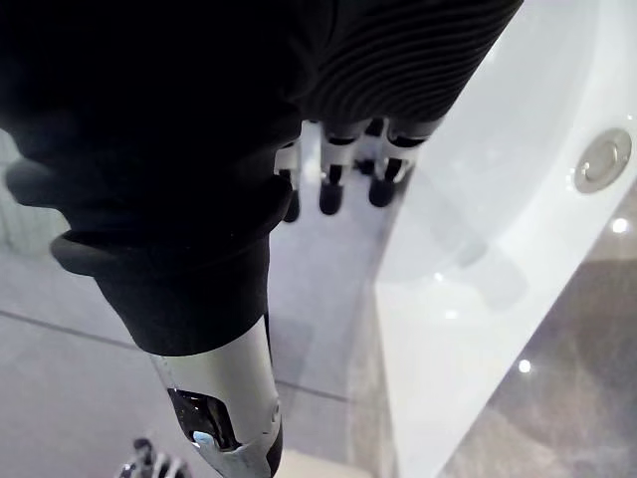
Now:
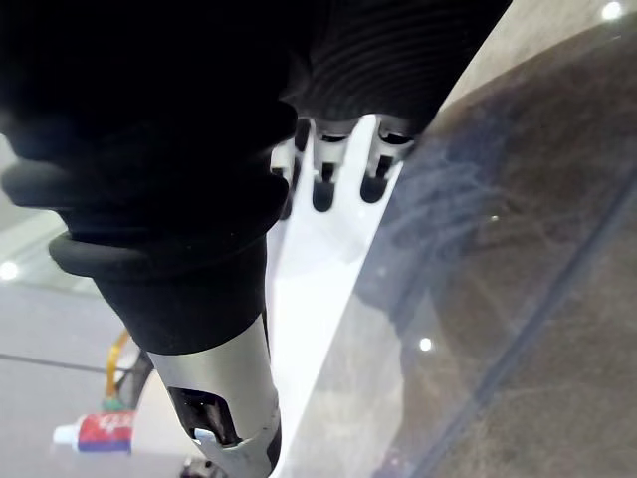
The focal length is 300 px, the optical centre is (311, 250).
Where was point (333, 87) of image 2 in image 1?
on the gripper
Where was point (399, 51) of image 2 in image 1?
on the gripper
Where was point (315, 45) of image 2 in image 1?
on the gripper
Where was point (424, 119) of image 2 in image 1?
on the gripper
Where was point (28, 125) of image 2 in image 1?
on the gripper
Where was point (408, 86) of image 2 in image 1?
on the gripper
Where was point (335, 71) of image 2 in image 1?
on the gripper
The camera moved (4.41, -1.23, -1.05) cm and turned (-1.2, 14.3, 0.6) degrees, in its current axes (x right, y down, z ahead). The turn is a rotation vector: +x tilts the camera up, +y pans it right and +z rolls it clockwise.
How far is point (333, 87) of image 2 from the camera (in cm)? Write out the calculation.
Match in image 1: it moves with the camera, so can't triangulate
Estimated depth: about 7.2 cm
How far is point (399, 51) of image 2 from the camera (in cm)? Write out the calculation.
Match in image 1: it moves with the camera, so can't triangulate
Estimated depth: about 6.2 cm
